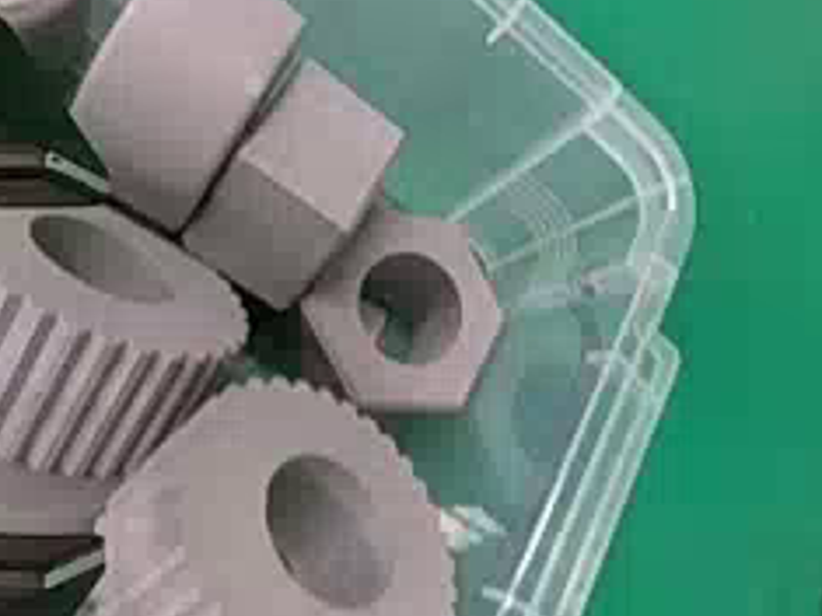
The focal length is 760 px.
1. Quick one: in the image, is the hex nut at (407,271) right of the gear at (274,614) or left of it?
Right
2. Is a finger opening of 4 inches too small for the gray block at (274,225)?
No
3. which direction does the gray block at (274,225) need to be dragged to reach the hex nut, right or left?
Right
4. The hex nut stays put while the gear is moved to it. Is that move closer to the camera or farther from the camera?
Farther
